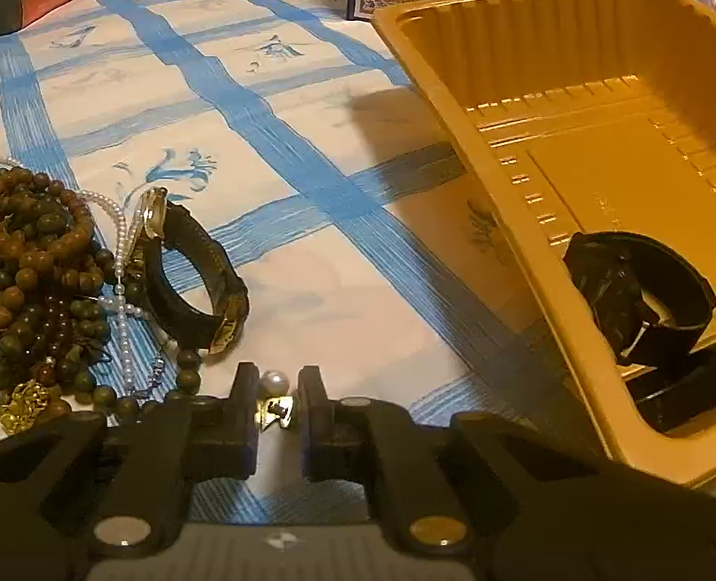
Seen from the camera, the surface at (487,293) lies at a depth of 21.3 cm.
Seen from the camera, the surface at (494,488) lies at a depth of 7.5 cm.
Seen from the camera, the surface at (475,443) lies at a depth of 8.5 cm.
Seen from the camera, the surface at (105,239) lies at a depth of 20.4 cm.
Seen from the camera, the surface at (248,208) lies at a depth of 22.8 cm.
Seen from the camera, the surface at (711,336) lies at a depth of 19.7 cm.
